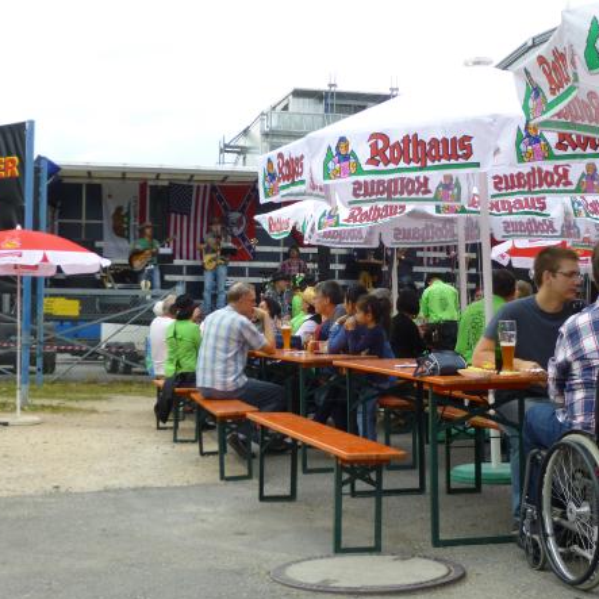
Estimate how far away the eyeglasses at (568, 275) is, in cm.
565.0
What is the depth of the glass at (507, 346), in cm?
572.0
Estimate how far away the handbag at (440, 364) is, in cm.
560.0
